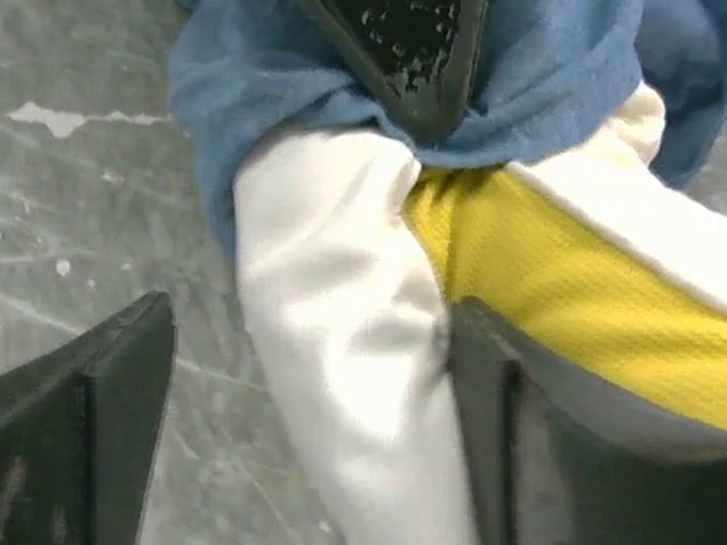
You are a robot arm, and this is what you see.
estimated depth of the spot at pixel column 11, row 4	367 mm.
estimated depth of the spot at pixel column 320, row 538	323 mm.
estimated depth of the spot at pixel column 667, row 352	111 mm.
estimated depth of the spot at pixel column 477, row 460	125 mm.
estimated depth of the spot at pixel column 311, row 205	145 mm.
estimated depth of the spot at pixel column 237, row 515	316 mm.
